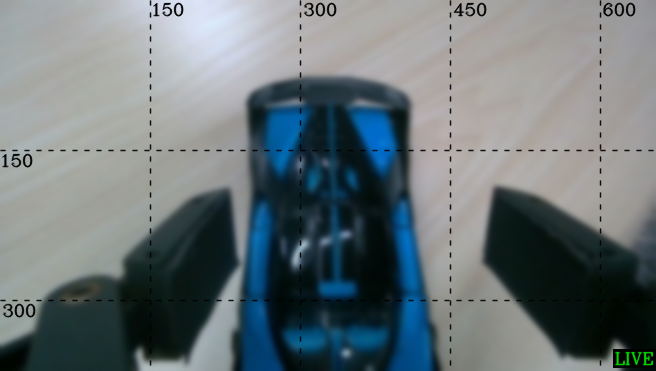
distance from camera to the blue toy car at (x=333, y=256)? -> approximately 0.109 m
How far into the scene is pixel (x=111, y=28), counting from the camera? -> approximately 0.196 m
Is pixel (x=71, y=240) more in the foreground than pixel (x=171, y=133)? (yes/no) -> yes
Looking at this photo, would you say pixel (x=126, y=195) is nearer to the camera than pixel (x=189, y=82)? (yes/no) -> yes
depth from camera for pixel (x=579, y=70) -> approximately 0.206 m
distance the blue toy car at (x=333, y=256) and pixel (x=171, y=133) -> approximately 0.111 m
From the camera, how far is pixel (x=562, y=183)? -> approximately 0.168 m
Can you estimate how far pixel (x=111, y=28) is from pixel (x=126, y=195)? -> approximately 0.113 m
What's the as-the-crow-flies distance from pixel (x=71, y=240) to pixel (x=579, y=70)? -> approximately 0.288 m
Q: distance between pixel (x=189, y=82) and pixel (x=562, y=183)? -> approximately 0.202 m
